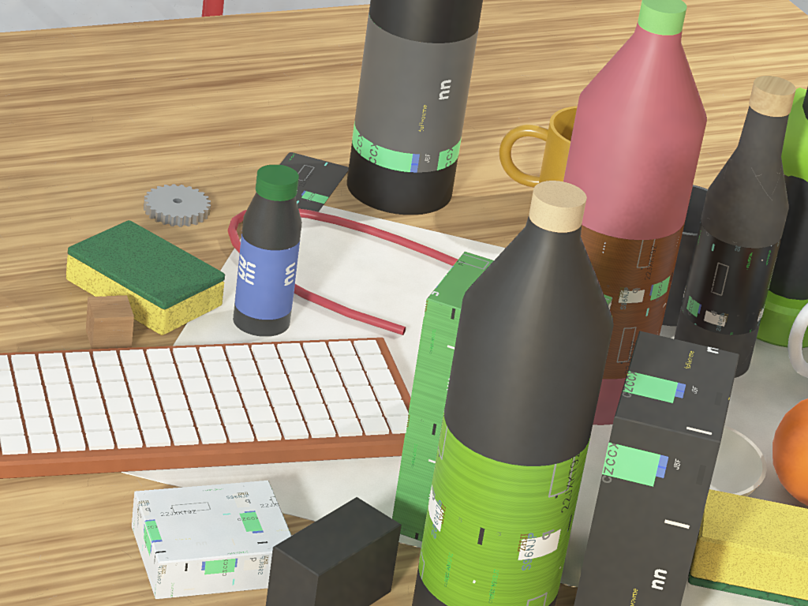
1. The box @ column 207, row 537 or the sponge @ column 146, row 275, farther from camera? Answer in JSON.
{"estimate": "sponge"}
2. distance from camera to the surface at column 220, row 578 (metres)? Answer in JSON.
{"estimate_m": 1.44}
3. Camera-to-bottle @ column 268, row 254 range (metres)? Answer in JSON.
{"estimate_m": 1.66}
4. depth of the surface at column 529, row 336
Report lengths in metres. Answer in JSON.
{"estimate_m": 1.29}
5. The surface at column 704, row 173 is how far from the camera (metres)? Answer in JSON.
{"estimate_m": 2.00}
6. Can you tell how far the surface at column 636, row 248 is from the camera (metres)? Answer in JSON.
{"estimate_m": 1.58}
